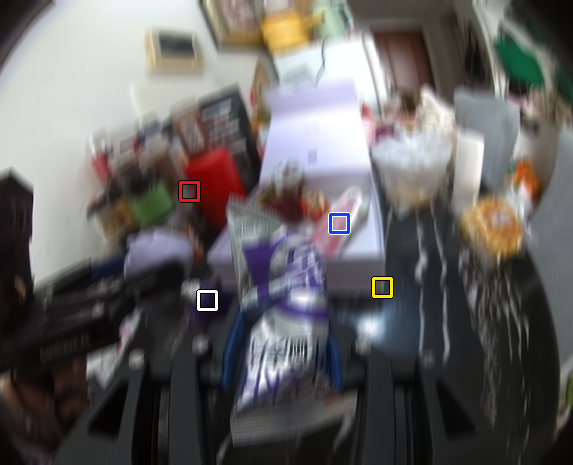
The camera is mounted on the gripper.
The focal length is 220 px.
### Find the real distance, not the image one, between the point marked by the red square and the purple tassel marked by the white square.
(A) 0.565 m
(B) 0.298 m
B

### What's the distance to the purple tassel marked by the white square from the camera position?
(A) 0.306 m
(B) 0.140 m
B

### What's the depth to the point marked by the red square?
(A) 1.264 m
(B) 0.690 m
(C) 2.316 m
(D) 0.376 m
D

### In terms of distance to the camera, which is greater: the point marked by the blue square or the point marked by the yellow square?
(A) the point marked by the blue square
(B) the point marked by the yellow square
A

